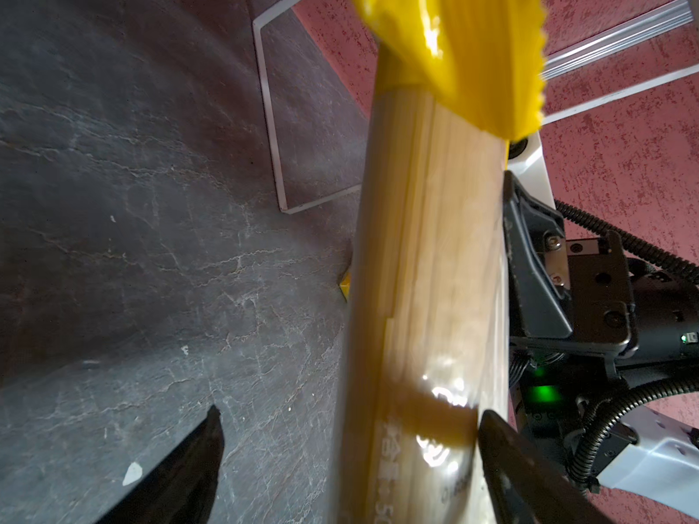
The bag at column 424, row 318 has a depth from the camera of 77mm.
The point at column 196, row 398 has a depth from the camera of 182mm.
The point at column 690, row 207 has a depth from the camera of 549mm.
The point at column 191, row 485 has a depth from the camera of 77mm.
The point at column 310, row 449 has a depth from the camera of 270mm.
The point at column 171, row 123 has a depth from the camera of 204mm.
